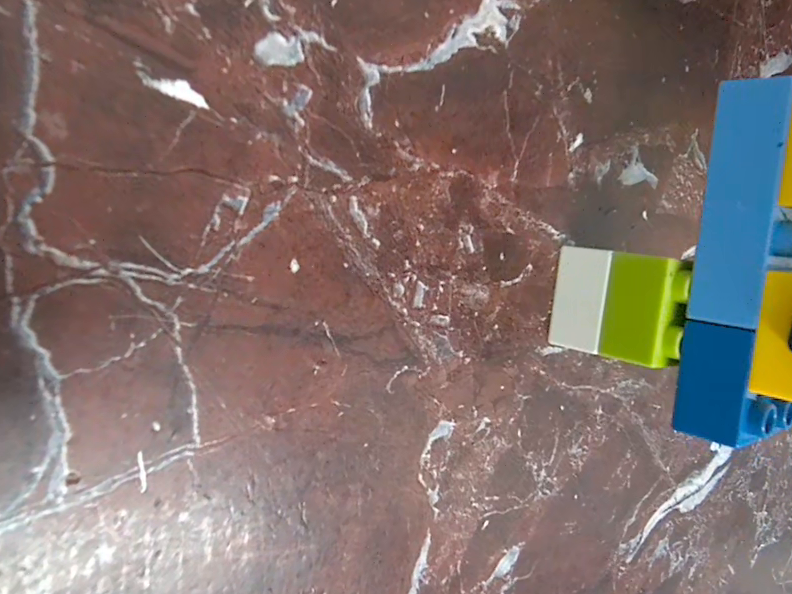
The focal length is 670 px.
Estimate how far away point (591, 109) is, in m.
0.23
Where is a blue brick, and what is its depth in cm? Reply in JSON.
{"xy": [715, 413], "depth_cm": 20.0}
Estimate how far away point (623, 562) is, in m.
0.29
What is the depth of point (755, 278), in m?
0.19
